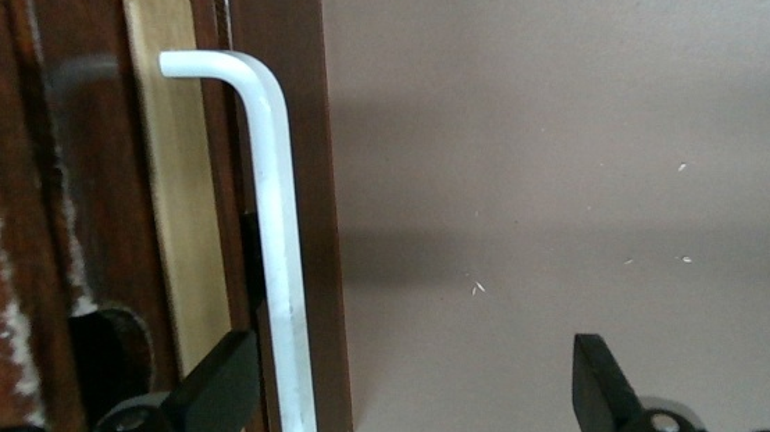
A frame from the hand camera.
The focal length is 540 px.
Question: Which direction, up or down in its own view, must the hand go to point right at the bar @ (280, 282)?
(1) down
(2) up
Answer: 2

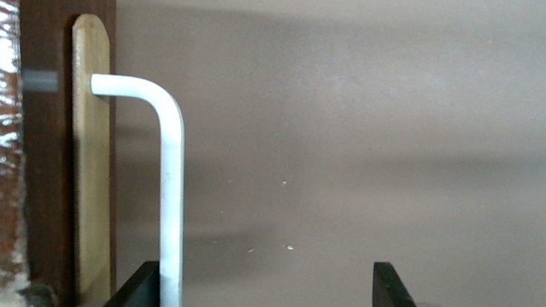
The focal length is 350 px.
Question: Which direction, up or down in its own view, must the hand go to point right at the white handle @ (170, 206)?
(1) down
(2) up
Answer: 2

